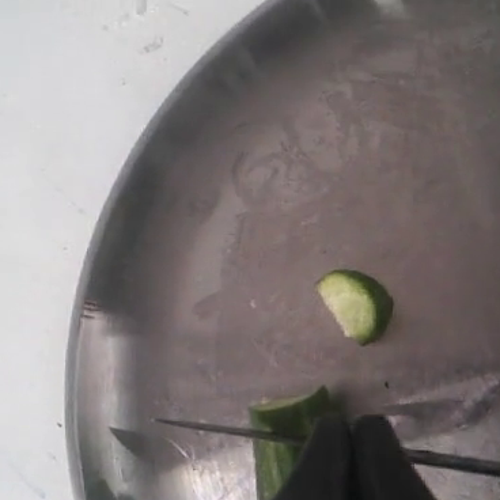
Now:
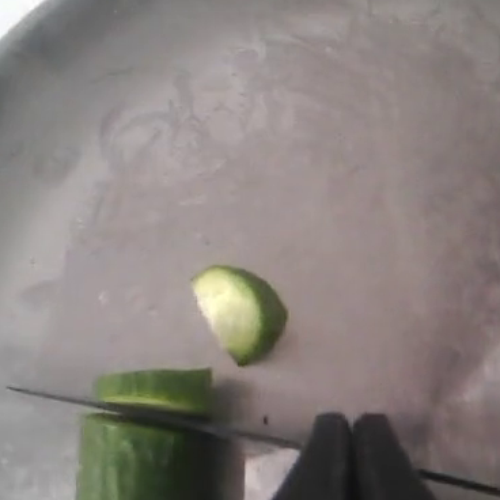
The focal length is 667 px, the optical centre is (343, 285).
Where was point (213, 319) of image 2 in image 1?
[338, 313]
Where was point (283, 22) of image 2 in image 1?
[361, 64]
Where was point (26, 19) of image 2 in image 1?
[167, 97]
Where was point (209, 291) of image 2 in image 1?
[332, 292]
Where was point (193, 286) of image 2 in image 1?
[319, 288]
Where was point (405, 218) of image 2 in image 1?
[479, 214]
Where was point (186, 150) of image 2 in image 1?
[298, 180]
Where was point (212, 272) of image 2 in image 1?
[332, 276]
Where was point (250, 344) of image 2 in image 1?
[368, 329]
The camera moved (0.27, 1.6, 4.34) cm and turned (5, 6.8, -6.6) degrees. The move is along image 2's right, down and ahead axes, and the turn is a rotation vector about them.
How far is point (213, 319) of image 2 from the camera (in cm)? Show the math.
Same point in image 1: (338, 313)
Lens distortion: small
Corrected for the turn = (338, 313) rotated by (-5, -6.8, 6.6) degrees = (252, 367)
Parallax in y = 367 − 319 = 48 px
Pixels from centre = 367 − 285 = 82 px
Depth = (focal length × move down − pixels from centre × move ahead) ÷ parallax = (667 × 1.6 − 82 × 4.34) ÷ 48 = (1067.2 − 355.88) ÷ 48 = 711.32 ÷ 48 = 14.8 cm
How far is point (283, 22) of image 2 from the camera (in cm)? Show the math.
Same point in image 1: (361, 64)
Lens distortion: small
Corrected for the turn = (361, 64) rotated by (-5, -6.8, 6.6) degrees = (304, 125)
Parallax in y = 125 − 22 = 103 px
Pixels from centre = 125 − 285 = -160 px
Depth = (focal length × move down − pixels from centre × move ahead) ÷ parallax = (667 × 1.6 − (-160) × 4.34) ÷ 103 = (1067.2 − (-694.4)) ÷ 103 = 1761.6 ÷ 103 = 17.1 cm
